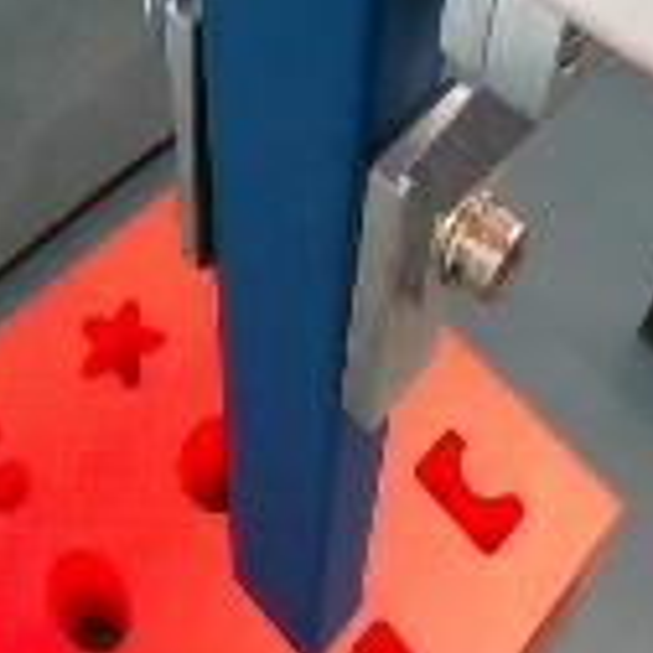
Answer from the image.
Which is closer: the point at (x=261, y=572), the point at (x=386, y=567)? The point at (x=261, y=572).
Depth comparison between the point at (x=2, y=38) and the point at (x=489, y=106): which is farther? The point at (x=2, y=38).
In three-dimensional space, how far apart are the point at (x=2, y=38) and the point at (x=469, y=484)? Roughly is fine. Approx. 29 centimeters.
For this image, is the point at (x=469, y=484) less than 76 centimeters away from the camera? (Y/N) Y.
